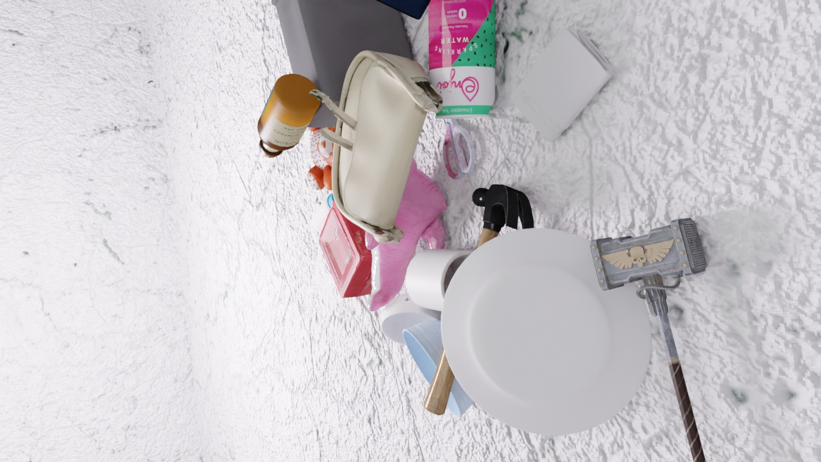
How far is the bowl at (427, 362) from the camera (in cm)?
87.3
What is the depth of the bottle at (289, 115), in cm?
87.7
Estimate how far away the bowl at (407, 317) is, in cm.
94.5
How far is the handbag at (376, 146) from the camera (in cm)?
78.3
